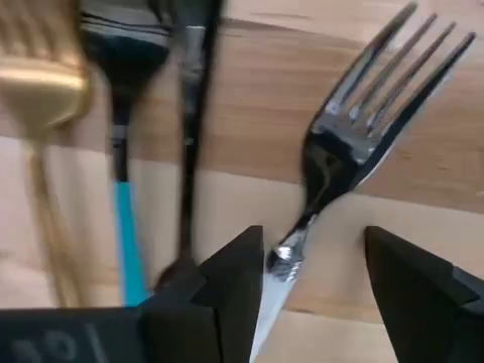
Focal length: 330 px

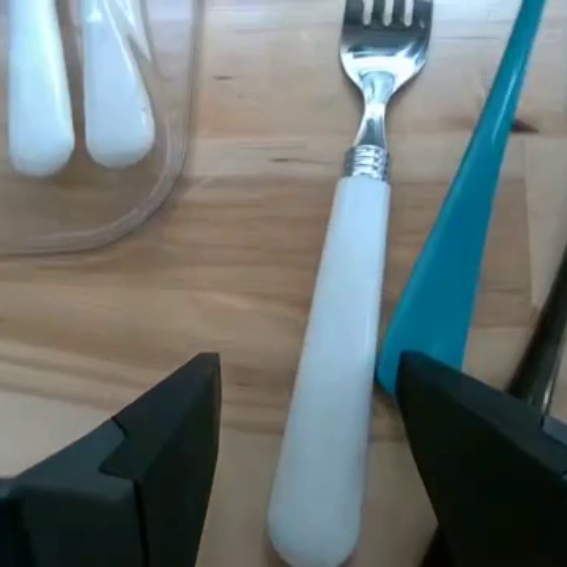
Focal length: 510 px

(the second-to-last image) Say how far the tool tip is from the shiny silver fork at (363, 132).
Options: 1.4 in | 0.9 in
1.4 in
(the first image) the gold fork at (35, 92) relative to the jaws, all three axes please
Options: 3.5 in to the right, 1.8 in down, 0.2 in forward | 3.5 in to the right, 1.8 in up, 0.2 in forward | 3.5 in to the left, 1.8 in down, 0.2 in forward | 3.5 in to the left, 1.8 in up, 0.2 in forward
3.5 in to the left, 1.8 in up, 0.2 in forward
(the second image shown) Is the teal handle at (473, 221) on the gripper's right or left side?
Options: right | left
right
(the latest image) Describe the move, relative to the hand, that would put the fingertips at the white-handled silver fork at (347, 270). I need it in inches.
0.3 in to the right, 0.7 in up, 0.6 in forward
